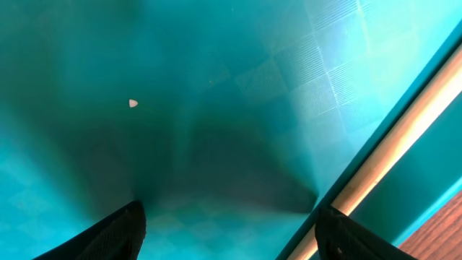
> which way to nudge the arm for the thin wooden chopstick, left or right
Right.
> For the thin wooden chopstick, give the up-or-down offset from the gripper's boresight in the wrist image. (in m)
Up: 0.053 m.
